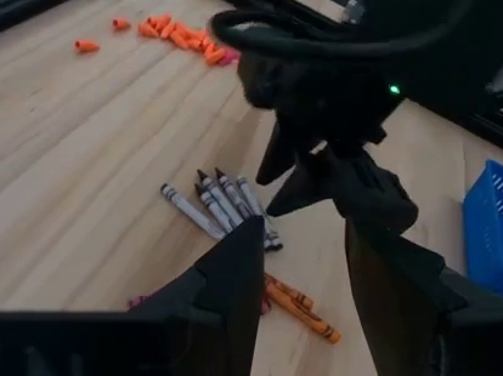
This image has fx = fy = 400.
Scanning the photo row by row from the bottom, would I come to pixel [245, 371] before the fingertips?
yes
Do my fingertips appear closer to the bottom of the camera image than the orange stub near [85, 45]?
yes
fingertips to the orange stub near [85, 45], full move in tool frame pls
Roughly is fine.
left: 21 centimeters; up: 4 centimeters; forward: 33 centimeters
